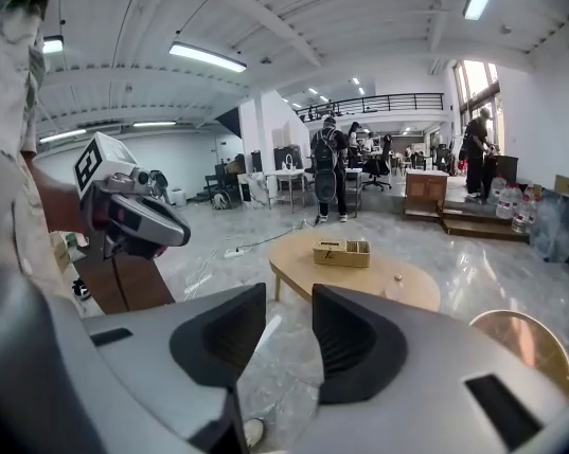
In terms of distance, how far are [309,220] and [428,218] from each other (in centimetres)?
204.0

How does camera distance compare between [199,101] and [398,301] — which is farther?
[199,101]

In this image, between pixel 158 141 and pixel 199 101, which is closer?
pixel 199 101

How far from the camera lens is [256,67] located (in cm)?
226.1

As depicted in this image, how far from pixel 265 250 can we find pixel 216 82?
12.148ft

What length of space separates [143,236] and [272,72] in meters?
4.055

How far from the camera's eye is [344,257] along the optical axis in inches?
33.80

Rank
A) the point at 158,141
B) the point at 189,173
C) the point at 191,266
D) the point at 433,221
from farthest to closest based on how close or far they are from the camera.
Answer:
the point at 189,173, the point at 158,141, the point at 433,221, the point at 191,266

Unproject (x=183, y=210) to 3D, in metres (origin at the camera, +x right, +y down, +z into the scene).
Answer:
(-3.118, -0.473, 4.488)

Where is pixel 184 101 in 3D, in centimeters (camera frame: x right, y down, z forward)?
(-273.9, -332.7, 314.7)

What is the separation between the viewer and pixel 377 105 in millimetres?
6208

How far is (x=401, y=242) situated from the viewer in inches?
70.40

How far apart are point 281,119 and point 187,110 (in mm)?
2858

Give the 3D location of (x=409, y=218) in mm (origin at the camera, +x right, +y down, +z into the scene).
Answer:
(2160, -103, 2346)

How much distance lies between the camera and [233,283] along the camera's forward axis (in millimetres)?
1541

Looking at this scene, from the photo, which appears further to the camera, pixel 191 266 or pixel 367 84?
pixel 367 84

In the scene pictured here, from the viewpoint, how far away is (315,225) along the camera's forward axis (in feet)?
8.484

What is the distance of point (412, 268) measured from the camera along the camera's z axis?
0.747 metres

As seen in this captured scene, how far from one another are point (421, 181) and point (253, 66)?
3670mm

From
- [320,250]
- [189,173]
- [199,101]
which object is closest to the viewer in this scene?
[320,250]

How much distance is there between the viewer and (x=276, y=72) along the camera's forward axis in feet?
8.314

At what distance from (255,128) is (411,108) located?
7.826 m

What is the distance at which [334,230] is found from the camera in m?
2.365
